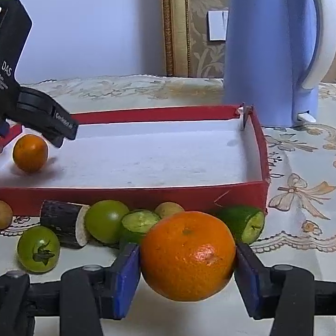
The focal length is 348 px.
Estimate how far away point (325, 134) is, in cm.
45.2
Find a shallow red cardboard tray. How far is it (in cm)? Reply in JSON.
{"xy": [121, 190], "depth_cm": 27.9}
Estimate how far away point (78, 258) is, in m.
0.255
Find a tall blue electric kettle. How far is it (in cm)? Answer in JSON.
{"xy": [279, 44], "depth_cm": 43.3}
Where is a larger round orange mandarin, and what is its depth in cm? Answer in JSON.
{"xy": [188, 255], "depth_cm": 12.7}
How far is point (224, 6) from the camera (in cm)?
93.3
